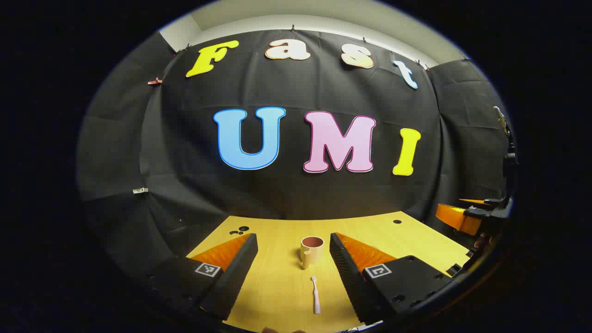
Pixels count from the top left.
<question>between the spot at pixel <263, 112> and the spot at pixel <396, 163> which is further from camera</question>
<answer>spot at pixel <396, 163></answer>
<question>Can you estimate how far the spot at pixel <392, 252> is from the spot at pixel <185, 242> in cm?</question>
<answer>100.2</answer>
<question>please estimate depth for the spot at pixel <185, 242>
I need it in cm.</question>
<answer>54.4</answer>
<question>Work out how far the spot at pixel <273, 234> is from the camera's viewpoint. I need it in cm.</question>
<answer>62.3</answer>
<question>Which of these two is further from the camera: the spot at pixel <216, 143>, the spot at pixel <392, 252>?</question>
<answer>spot at pixel <216, 143></answer>
<question>At what distance from the camera does the spot at pixel <299, 226> appear in cm?</question>
<answer>71.1</answer>
